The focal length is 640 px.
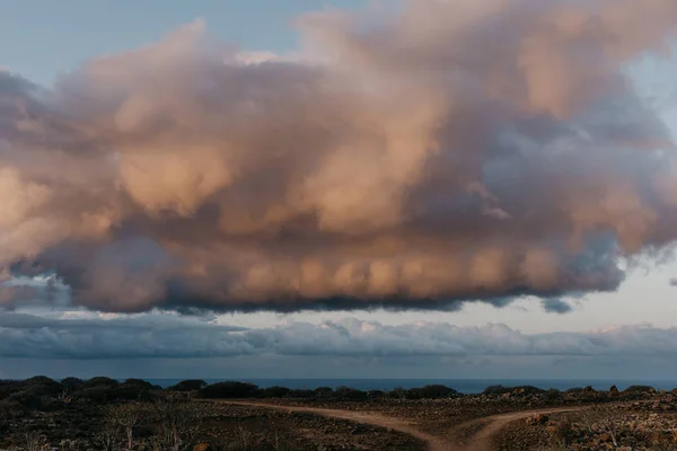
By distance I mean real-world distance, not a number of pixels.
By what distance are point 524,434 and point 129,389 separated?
43.1 metres

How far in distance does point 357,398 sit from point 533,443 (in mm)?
28929

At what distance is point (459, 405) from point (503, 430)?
13.8m

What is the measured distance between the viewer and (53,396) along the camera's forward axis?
67.2 metres

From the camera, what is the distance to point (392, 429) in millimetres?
46625

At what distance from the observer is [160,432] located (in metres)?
41.8

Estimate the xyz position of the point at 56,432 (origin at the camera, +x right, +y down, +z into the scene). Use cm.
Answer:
(-1991, 1465, 4538)

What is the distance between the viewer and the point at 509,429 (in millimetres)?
45656

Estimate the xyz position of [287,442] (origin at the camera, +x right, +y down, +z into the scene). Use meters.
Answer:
(-3.11, 13.15, 38.84)

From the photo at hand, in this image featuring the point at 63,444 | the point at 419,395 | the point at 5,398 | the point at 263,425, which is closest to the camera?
the point at 63,444

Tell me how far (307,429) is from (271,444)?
598 cm

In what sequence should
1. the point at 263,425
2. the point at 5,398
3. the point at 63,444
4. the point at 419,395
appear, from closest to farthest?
the point at 63,444
the point at 263,425
the point at 5,398
the point at 419,395

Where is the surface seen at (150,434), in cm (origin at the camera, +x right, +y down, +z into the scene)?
(-1335, 1488, 4559)

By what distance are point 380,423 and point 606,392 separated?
32021 mm

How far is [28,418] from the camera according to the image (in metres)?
51.6

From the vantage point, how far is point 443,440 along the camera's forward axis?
4294 cm

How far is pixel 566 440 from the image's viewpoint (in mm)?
41281

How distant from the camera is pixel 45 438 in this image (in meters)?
43.4

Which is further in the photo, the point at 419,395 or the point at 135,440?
the point at 419,395

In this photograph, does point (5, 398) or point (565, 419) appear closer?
point (565, 419)

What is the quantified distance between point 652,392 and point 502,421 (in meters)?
27.4

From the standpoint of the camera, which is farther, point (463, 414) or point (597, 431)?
point (463, 414)

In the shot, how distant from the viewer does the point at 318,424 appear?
4841 cm
